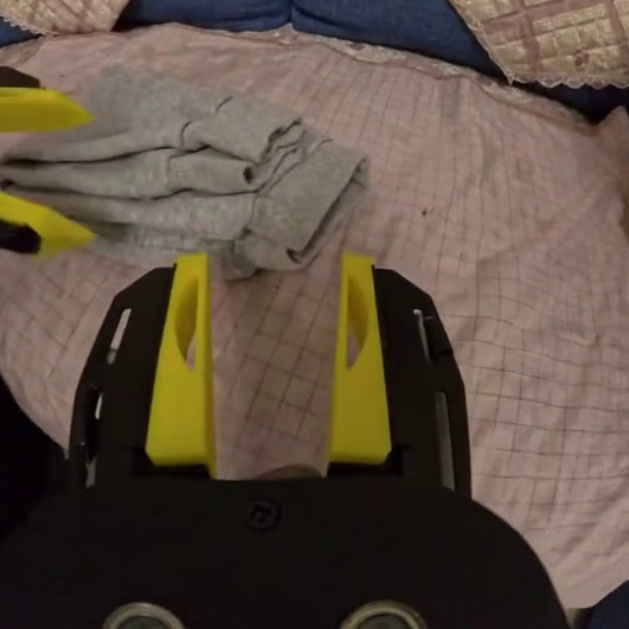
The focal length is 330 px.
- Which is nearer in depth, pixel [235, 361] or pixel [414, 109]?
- pixel [235, 361]
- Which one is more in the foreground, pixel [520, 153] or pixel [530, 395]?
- pixel [530, 395]
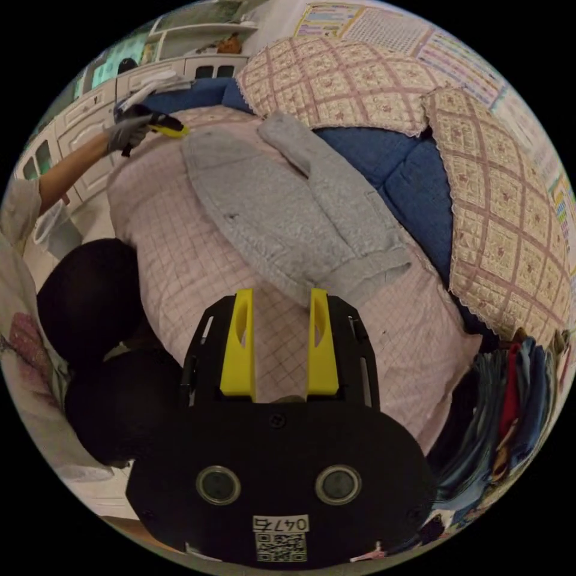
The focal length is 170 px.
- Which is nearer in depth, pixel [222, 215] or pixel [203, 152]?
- pixel [222, 215]
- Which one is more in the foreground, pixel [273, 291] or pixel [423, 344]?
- pixel [273, 291]
